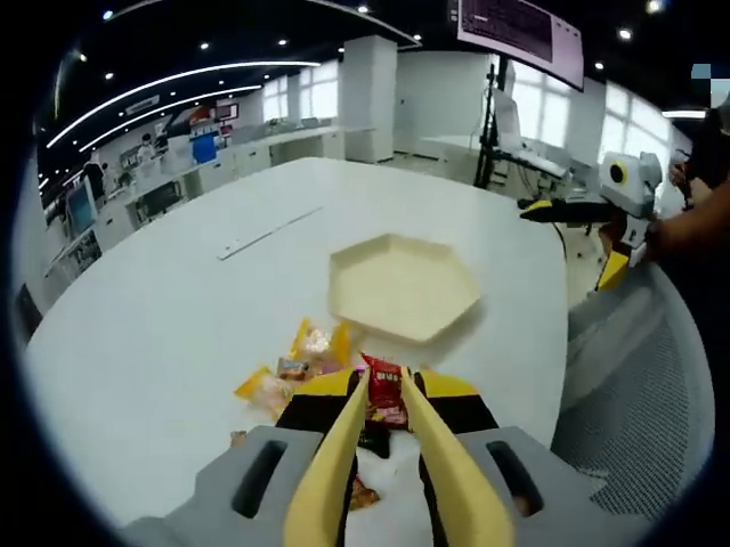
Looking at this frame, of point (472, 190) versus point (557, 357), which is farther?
point (472, 190)

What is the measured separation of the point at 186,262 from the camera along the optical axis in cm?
38.8

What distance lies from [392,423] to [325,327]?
14.7 centimetres

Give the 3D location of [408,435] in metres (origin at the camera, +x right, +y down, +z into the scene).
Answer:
(0.024, 0.154, 0.184)

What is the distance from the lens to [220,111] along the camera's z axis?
314.8 cm

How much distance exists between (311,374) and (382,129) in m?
4.45

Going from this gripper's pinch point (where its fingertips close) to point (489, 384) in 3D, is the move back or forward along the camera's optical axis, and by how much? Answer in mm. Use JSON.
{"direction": "forward", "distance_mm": 100}

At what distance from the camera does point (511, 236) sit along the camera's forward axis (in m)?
0.49

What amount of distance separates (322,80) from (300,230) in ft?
19.04

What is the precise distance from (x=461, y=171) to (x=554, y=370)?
230.0cm

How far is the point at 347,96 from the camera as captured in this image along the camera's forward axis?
11.631 ft

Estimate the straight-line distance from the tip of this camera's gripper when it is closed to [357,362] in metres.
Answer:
0.14

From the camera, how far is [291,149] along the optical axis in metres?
2.85

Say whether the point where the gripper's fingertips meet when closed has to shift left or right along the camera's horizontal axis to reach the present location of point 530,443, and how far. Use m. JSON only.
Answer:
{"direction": "right", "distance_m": 0.045}

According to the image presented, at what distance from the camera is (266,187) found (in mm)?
741

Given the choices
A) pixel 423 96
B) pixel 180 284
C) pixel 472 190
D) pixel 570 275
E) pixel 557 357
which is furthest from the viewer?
pixel 423 96

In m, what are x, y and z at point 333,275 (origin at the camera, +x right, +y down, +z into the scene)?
(-0.069, 0.007, 0.328)

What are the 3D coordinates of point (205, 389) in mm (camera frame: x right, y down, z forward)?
(-205, 138, 196)

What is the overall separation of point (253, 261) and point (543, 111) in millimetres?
4652

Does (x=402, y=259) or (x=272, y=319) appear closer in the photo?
(x=272, y=319)

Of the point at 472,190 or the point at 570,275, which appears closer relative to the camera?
the point at 472,190

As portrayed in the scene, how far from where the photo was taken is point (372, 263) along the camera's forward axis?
0.39m

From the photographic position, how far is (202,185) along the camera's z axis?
162.0 cm

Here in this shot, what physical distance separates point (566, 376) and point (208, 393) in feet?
1.48

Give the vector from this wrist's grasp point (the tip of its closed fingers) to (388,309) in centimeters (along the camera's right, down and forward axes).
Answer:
(0.9, 0.1, 18.6)

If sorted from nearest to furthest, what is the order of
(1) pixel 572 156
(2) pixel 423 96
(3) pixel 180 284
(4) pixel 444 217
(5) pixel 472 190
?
(3) pixel 180 284 < (4) pixel 444 217 < (5) pixel 472 190 < (1) pixel 572 156 < (2) pixel 423 96

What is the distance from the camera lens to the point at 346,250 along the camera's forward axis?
368mm
